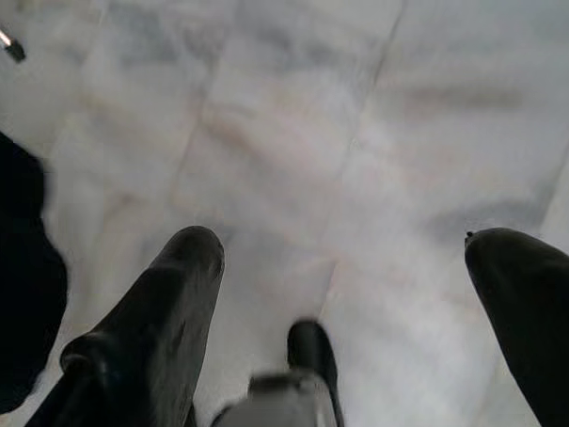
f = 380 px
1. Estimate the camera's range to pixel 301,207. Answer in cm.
Roughly 64.1cm
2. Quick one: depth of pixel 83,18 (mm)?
Roughly 793mm
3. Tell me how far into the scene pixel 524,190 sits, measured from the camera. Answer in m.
Roughly 0.597m
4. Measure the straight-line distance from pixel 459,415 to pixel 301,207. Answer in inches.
Roughly 16.0in
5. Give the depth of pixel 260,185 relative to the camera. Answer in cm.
Roughly 65.6cm
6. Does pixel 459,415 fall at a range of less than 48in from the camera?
Yes
